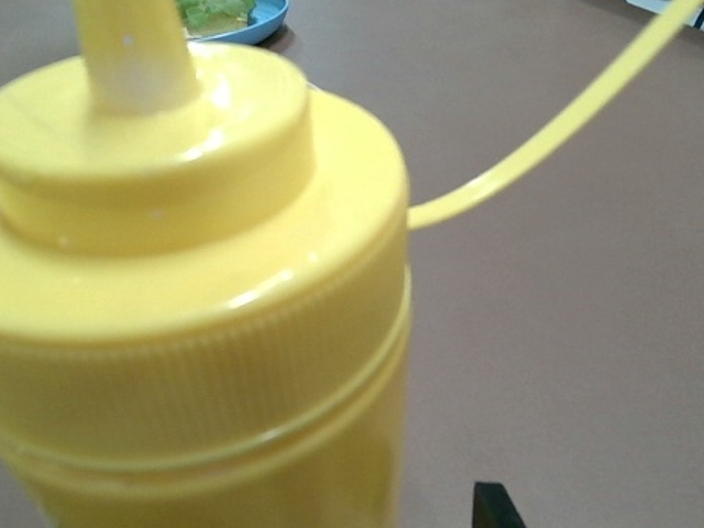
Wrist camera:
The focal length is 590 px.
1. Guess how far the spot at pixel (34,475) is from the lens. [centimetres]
About 8.3 cm.
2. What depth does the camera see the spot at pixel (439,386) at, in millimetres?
Roughly 246 mm.
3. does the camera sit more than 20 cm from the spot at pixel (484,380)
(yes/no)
Yes.
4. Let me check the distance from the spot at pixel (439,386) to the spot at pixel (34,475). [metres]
Estimated: 0.184 m.
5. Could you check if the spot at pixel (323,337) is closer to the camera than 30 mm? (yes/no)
No.
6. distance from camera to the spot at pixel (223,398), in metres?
Estimated at 0.075 m.
